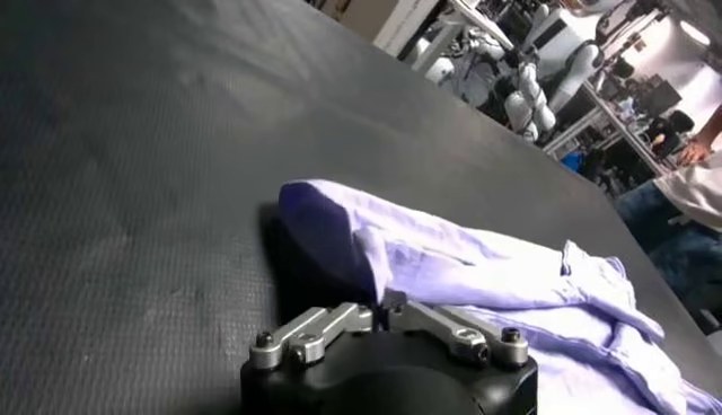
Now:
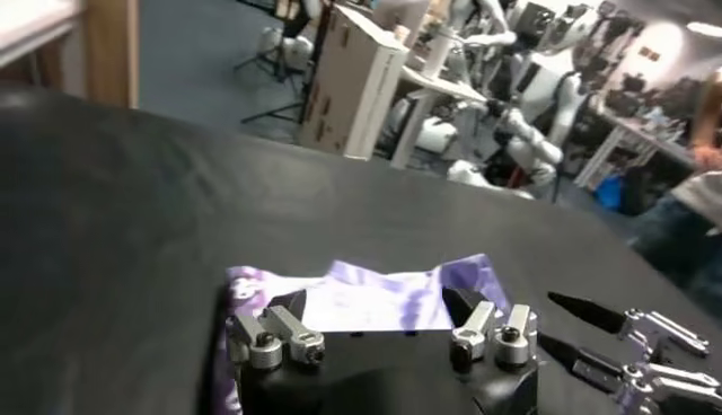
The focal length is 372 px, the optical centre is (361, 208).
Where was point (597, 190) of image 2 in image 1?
[559, 161]
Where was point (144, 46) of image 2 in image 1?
out of view
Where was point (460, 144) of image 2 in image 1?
[453, 84]
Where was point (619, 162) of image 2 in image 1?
[586, 142]
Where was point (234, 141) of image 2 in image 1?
[315, 17]
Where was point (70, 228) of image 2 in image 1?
[177, 76]
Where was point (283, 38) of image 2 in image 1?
out of view
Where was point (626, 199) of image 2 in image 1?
hidden
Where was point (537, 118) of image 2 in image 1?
[541, 79]
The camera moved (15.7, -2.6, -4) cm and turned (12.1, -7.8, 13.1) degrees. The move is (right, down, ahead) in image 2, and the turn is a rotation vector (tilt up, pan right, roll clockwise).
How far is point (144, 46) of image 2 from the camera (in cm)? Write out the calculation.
Match in image 1: out of view, so can't triangulate
Depth ~ 288.3 cm
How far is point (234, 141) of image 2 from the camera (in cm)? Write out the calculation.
Match in image 1: (315, 17)
Lens distortion: small
With the camera's turn undone = (315, 17) rotated by (-12.1, 7.8, -13.1) degrees = (337, 117)
Disparity in x = 337 - 234 = 103 px
Pixels from centre = 337 - 361 = -24 px
Depth = (focal length * move right - pixels from centre * move ahead) / disparity = (372 * 15.7 - (-24) * (-4)) / 103 = (5840.4 - 96) / 103 = 5744.4 / 103 = 55.8 cm
